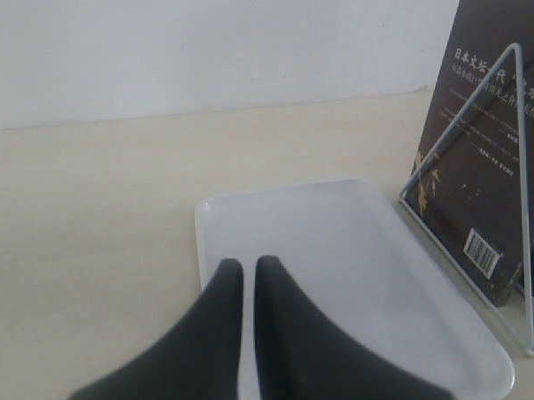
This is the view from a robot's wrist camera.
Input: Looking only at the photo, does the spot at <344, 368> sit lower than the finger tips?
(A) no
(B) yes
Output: (B)
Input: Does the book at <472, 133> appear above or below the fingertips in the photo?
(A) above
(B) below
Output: (A)
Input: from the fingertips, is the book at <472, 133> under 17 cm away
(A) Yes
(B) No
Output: (B)
